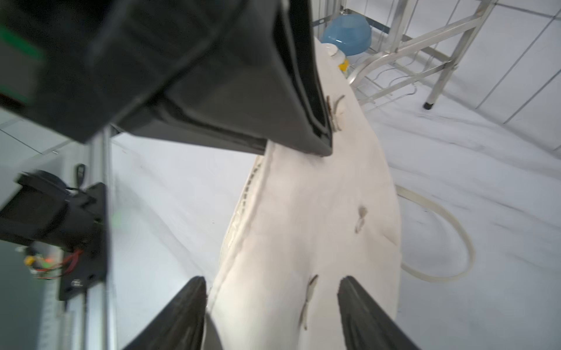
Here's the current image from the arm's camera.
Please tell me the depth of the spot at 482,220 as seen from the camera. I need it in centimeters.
Approximately 28.2 centimeters.
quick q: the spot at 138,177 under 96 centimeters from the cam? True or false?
True.
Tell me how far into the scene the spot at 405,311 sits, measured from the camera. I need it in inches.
Approximately 9.5 inches.
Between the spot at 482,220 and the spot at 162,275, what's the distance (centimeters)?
Approximately 48.3 centimeters.
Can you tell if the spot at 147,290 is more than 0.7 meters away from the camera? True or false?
False.
